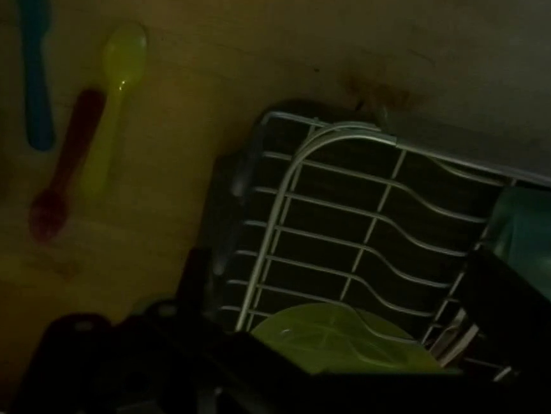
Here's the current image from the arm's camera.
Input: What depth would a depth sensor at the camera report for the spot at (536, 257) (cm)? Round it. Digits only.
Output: 30
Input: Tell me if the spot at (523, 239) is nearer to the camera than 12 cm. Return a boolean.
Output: False
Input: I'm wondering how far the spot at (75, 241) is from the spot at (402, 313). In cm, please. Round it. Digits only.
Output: 31
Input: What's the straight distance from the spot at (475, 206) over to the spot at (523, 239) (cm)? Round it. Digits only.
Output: 5
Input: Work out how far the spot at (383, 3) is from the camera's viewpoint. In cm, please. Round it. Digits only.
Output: 35
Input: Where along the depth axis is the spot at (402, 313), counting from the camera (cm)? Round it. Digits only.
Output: 42
